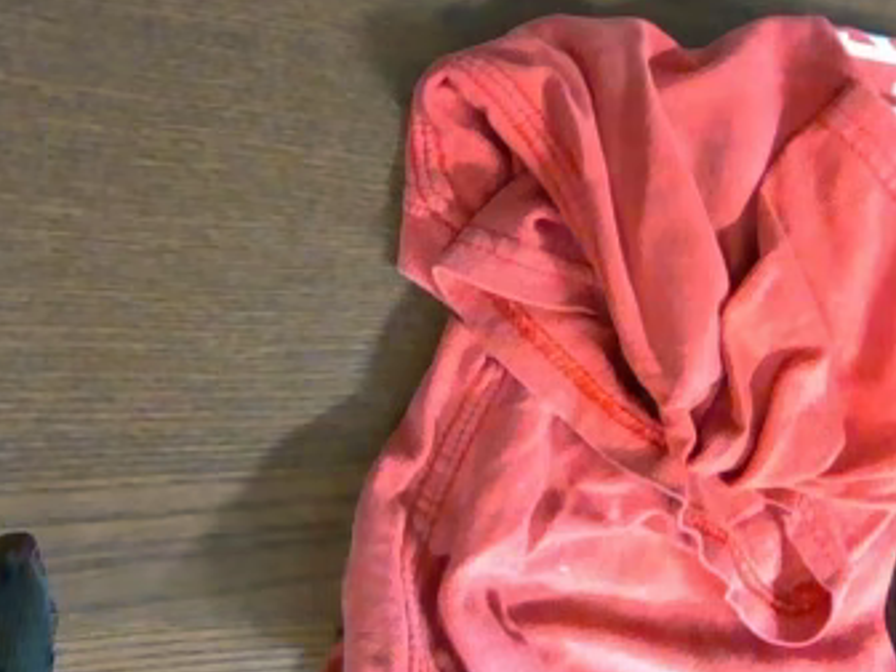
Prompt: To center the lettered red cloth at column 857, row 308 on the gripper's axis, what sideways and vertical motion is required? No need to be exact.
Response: right 11 cm, down 4 cm

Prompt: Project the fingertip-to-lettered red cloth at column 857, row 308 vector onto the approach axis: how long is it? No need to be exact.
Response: 14 cm

